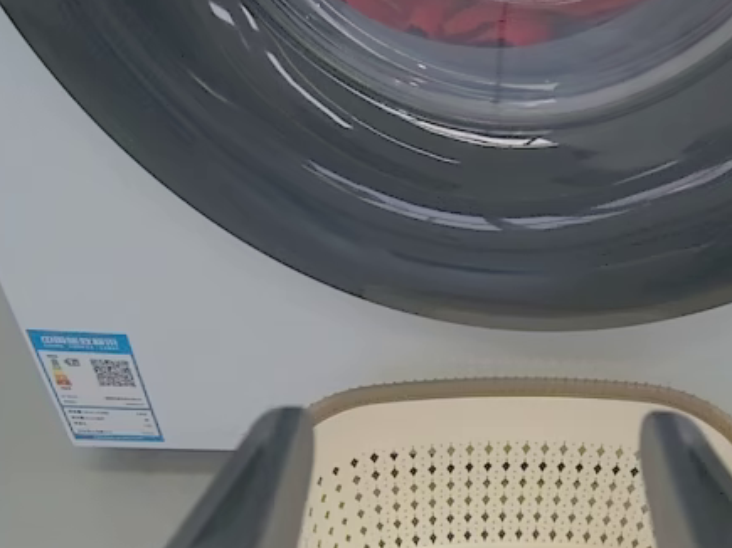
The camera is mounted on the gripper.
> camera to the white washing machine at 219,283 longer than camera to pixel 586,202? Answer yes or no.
Yes
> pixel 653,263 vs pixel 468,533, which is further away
Pixel 468,533
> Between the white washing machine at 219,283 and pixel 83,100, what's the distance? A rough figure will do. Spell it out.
Thirteen centimetres
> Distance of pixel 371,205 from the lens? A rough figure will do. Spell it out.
Forty-one centimetres
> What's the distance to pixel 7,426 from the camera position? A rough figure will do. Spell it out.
Sixty-seven centimetres
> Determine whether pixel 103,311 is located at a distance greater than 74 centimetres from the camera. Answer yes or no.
No
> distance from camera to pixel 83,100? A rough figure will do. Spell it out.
Forty-one centimetres
